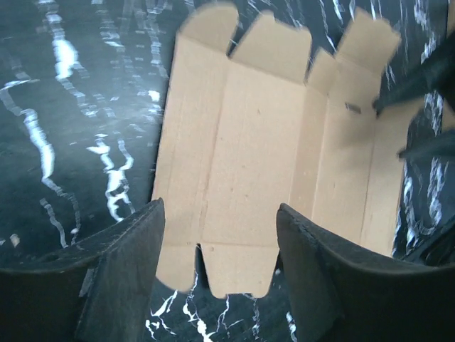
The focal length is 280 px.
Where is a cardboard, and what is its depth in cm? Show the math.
Location: (257, 138)
Opposite edges: (265, 293), (301, 29)
Size in the image = √((301 − 265)² + (293 − 29)²) = 266 px
Physical size ≈ 27.2 cm
Depth = focal length × physical size / size in the image = 280 × 27.2 / 266 = 28.6 cm
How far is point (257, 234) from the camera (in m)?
0.28
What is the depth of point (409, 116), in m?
0.37
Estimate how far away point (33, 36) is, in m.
0.19
